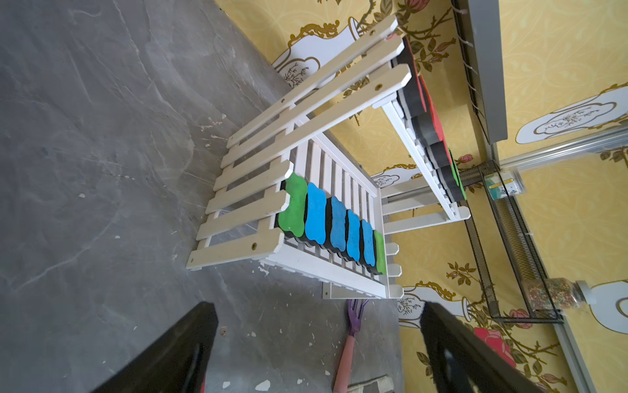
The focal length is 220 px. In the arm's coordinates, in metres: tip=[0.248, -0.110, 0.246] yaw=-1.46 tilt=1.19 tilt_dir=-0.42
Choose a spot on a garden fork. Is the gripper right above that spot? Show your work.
Garden fork: at (343, 374)
Spot straight below the gripper: (135, 310)
Error right in the picture ≈ 0.368 m
Error up in the picture ≈ -0.109 m
Picture right, in the arm's axes = (cos(yaw), sin(yaw)) = (cos(-1.46), sin(-1.46)) = (0.111, -0.994)
Picture up, in the arm's axes = (-sin(yaw), cos(yaw)) = (0.994, 0.111)
Move = error right × picture right + error up × picture up = 0.368 × (0.111, -0.994) + (-0.109) × (0.994, 0.111) = (-0.067, -0.378) m
New position = tip + move = (0.248, -0.110) + (-0.067, -0.378) = (0.181, -0.488) m
Length of the move = √((-0.067)² + (-0.378)²) = 0.384 m
Lined up (within 0.02 m)? 0.384 ≥ 0.02, so no
